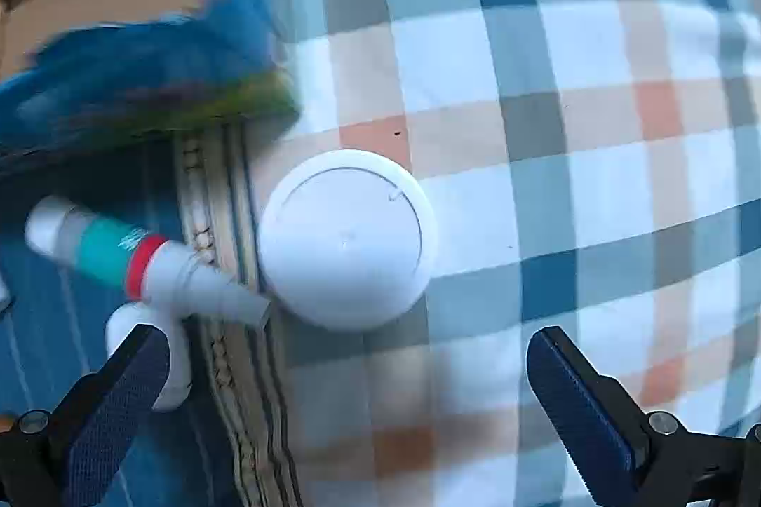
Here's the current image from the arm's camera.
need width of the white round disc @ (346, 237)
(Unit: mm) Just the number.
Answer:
78
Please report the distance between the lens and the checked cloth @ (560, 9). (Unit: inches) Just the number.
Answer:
6.8
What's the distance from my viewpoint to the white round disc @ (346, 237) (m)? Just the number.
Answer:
0.184
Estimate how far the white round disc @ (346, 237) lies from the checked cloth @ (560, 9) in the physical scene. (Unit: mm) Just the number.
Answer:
149
